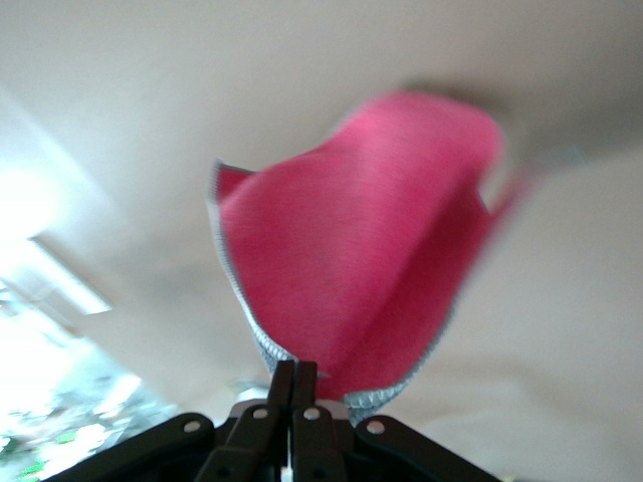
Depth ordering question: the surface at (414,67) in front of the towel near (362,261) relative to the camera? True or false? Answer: False.
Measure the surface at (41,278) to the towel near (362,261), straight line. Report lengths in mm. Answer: 1120 millimetres.
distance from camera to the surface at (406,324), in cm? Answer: 18.8 centimetres.
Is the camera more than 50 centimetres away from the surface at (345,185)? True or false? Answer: False.
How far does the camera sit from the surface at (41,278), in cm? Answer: 101.1 centimetres.
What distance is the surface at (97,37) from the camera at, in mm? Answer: 420 millimetres.
